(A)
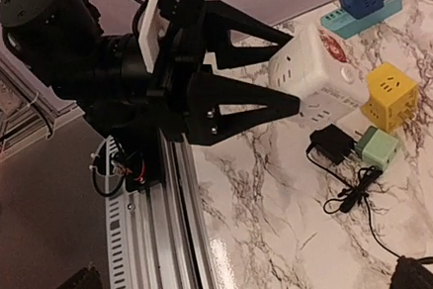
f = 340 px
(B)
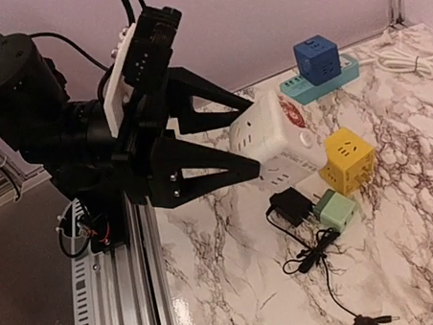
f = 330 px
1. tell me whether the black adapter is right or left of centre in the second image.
right
